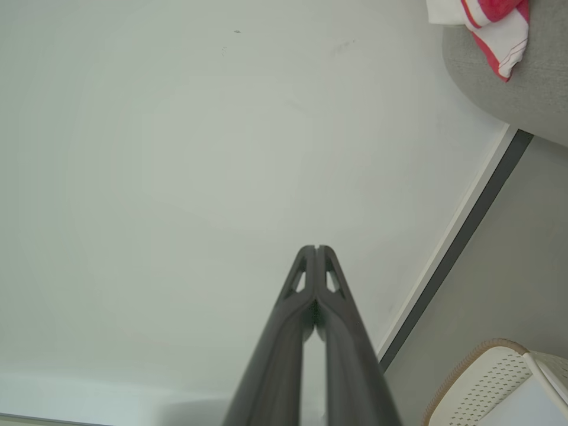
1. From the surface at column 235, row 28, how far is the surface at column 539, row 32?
42.4 centimeters
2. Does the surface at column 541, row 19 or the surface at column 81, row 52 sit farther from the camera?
the surface at column 81, row 52
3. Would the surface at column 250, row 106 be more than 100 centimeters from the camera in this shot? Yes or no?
no
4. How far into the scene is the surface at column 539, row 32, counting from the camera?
19.7 centimeters
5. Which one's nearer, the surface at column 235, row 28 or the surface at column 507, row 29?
the surface at column 507, row 29
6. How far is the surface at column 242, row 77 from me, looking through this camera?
51.8 centimeters
